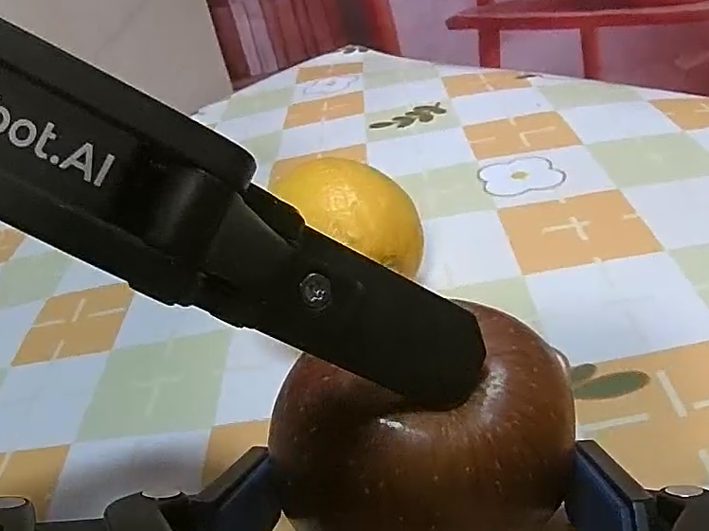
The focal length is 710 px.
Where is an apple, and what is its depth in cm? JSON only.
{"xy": [424, 492], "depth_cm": 11.2}
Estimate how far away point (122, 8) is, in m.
1.05
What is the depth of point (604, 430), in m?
0.19
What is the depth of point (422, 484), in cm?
11.2
